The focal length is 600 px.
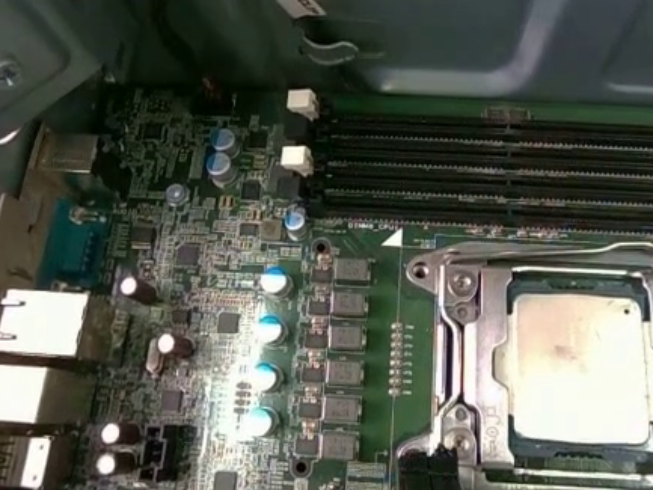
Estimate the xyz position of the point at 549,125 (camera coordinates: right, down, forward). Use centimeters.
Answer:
(7.5, -4.0, 19.2)

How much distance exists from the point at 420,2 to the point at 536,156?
0.063 m

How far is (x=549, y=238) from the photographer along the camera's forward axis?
0.186 metres

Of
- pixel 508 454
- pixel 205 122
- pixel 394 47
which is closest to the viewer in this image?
pixel 508 454

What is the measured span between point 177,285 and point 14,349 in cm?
4.9

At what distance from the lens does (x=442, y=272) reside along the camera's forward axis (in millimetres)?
182

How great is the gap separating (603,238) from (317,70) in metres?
0.109

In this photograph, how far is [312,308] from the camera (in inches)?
7.34

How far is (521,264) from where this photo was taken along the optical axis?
18.0 centimetres

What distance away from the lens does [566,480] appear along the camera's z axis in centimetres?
16.4

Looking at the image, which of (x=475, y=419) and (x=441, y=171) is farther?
(x=441, y=171)

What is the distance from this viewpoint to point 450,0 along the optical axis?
0.166 metres

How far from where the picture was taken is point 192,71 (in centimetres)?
19.4

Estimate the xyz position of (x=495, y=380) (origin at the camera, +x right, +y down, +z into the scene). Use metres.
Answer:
(0.049, 0.039, 0.169)

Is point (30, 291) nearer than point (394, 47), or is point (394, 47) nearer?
point (30, 291)

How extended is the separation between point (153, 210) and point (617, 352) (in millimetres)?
152

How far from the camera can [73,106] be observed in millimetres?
198

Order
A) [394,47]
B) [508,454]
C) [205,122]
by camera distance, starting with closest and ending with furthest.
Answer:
[508,454], [394,47], [205,122]

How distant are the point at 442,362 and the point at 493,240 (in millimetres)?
43

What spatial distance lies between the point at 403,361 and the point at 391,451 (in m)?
0.026

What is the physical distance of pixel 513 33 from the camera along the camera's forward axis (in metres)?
0.176

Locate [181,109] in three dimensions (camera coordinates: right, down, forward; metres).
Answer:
(-0.050, -0.048, 0.214)

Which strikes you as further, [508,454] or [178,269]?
[178,269]
